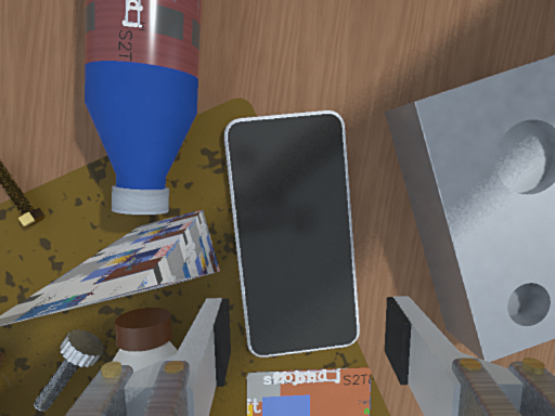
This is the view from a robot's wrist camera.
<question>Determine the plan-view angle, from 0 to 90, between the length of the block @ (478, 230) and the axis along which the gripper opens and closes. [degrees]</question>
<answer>72</answer>
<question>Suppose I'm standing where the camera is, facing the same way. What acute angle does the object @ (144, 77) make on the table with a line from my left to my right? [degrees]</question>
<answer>86</answer>
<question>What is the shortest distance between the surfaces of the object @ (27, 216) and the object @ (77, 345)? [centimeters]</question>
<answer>7</answer>
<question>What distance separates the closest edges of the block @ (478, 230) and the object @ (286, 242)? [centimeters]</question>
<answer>3</answer>
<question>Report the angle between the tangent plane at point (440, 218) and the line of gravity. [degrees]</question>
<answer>1</answer>
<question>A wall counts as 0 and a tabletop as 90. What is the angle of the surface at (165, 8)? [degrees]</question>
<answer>58</answer>
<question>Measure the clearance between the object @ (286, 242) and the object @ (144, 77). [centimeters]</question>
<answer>2</answer>
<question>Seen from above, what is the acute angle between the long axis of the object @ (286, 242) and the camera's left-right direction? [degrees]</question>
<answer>84</answer>
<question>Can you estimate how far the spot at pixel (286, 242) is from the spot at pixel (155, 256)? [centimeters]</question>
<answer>13</answer>
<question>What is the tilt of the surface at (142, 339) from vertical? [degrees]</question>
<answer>79</answer>
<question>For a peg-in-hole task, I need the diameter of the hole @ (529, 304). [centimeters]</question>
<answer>3</answer>
